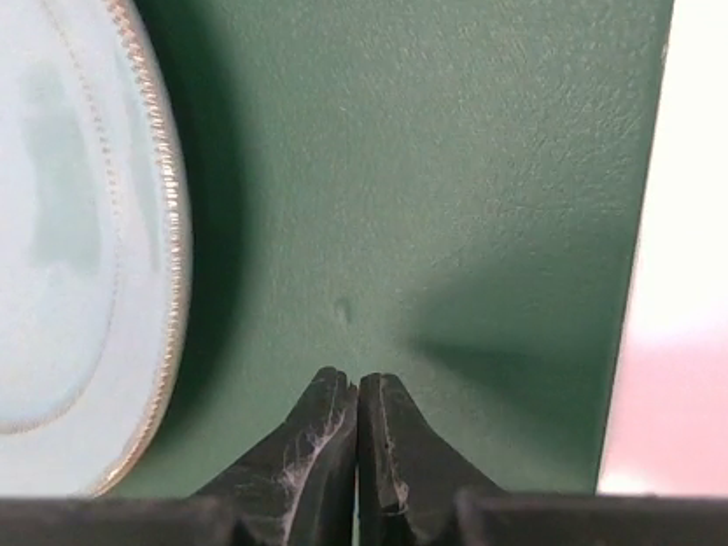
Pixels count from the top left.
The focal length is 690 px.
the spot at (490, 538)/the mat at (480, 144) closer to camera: the spot at (490, 538)
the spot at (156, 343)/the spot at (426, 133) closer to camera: the spot at (426, 133)
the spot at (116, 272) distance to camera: 19.3 centimetres
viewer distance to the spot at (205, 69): 17.2 centimetres
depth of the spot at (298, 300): 17.7 centimetres
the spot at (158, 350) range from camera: 18.7 centimetres
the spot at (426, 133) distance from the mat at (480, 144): 1.2 centimetres
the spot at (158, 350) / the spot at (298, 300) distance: 4.3 centimetres
